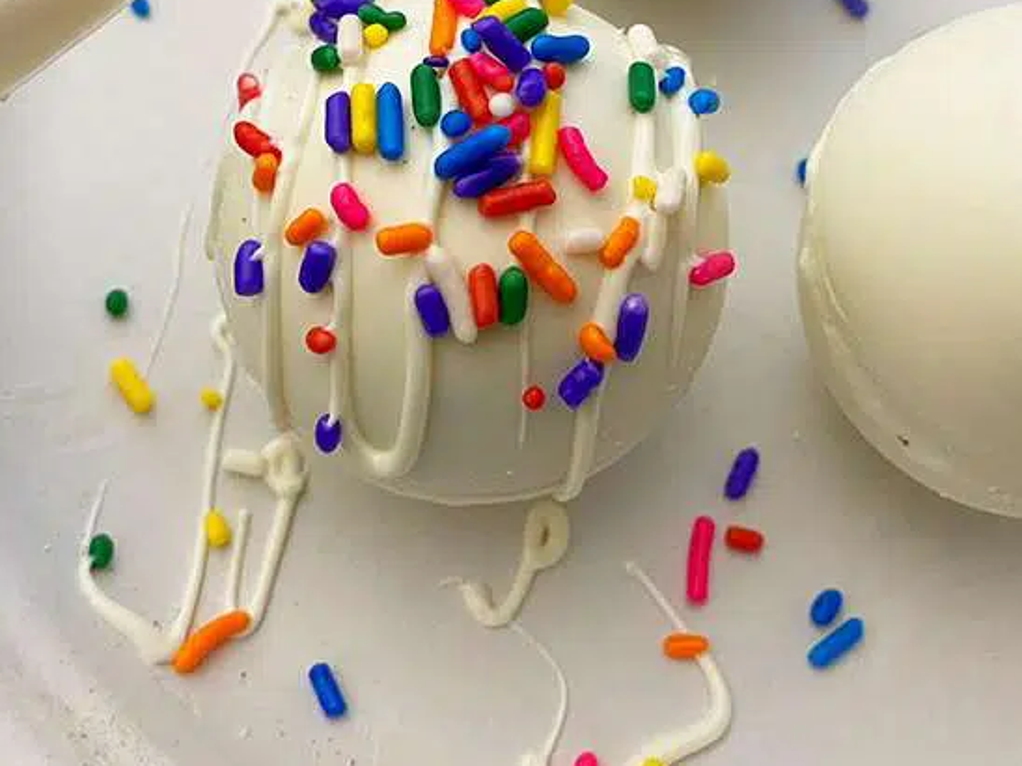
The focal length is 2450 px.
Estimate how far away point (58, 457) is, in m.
0.313
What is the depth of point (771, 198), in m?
0.334
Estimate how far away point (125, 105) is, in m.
0.338
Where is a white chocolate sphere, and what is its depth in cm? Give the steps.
Location: (373, 291)
Endpoints: (213, 217), (713, 332)
Apparent span = sqrt((713 - 213)^2 + (332 - 217)^2) = 513 px
Real span: about 6.0 cm
Depth = focal length * real span / apparent span = 2450 * 6.0 / 513 = 28.7 cm
